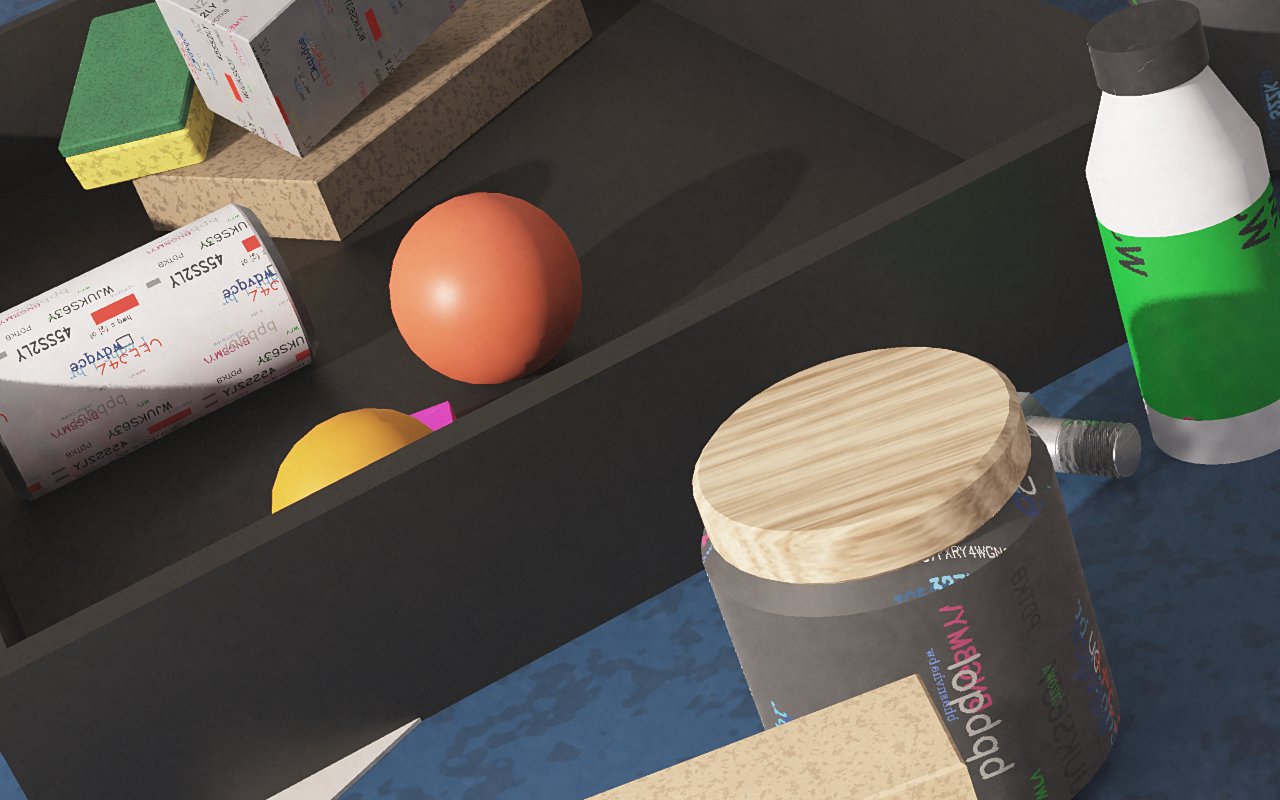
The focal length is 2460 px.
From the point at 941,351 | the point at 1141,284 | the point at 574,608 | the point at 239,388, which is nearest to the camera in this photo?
the point at 941,351

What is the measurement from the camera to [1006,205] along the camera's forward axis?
72.8 cm

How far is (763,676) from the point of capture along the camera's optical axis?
0.579 m

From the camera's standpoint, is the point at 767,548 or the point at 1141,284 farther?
the point at 1141,284

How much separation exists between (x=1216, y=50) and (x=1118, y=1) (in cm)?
19.4

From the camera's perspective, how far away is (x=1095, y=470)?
0.691 metres

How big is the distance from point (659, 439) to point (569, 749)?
0.094 metres

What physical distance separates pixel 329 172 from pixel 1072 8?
1.016ft

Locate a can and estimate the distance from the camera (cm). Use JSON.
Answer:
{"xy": [145, 348], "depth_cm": 87.6}

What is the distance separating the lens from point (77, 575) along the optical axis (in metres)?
0.844

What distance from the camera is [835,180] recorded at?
920 millimetres

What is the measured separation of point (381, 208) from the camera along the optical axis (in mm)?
1035

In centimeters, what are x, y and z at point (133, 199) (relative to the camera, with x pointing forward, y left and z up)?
(113.9, 23.5, 9.3)

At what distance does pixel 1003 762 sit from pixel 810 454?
8.4cm

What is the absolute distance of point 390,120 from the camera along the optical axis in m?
1.038

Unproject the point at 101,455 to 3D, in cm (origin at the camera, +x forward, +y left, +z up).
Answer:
(88.9, 19.5, -2.0)

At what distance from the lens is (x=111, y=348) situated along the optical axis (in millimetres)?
873

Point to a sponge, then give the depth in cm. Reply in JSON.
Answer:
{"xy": [133, 103], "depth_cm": 106.5}

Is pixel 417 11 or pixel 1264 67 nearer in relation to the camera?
pixel 1264 67
